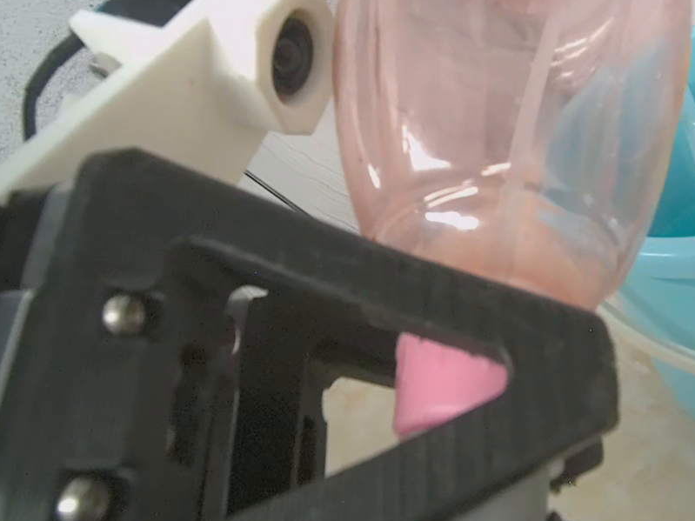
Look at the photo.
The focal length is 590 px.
The z-distance from the camera to the surface at (422,317) is 8.5 cm.
The camera depth at the surface at (490,393) is 8.6 cm.
Along the camera's viewing axis, the surface at (212,213) is 9.0 cm out.
Seen from the camera, the surface at (478,377) lies at a depth of 8.7 cm.
From the camera's viewpoint, the farther of the surface at (693,501) and the surface at (231,288) is the surface at (693,501).
